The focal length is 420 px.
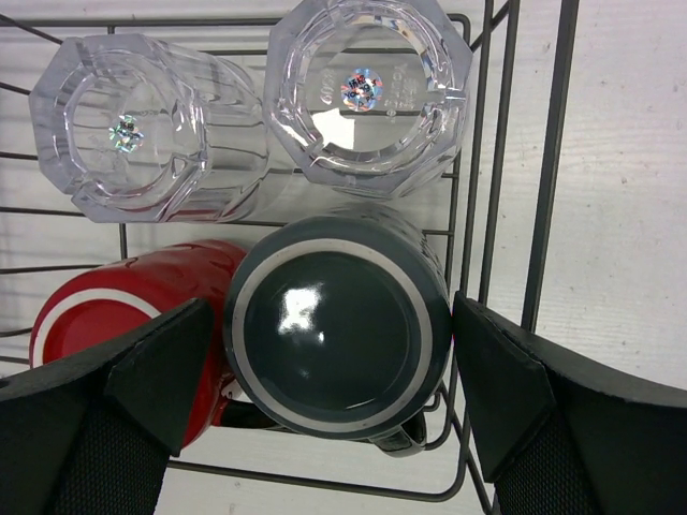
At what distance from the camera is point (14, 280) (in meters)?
0.292

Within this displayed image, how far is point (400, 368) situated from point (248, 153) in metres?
0.106

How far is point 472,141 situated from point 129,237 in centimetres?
22.2

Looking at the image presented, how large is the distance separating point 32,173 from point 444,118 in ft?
0.930

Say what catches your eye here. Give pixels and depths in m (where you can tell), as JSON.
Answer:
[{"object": "clear faceted glass", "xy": [141, 129]}, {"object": "dish rack", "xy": [550, 161], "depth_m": 0.123}]

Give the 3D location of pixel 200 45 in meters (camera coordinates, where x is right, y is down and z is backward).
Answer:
(-0.088, -0.127, -0.244)

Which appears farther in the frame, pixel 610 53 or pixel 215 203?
pixel 610 53

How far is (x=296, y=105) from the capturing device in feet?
0.432

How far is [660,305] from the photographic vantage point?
0.753 ft

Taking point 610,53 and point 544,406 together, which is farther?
point 610,53

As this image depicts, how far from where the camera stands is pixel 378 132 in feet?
0.429

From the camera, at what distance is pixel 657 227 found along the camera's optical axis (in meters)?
0.223

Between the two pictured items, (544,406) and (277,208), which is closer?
(544,406)

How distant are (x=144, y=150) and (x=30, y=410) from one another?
10.3cm

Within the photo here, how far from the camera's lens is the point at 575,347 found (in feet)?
0.788

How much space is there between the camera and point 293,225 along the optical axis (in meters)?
0.144

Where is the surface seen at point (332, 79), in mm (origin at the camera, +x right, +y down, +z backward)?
(-6, -56, -129)

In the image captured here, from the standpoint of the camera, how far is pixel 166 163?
145mm
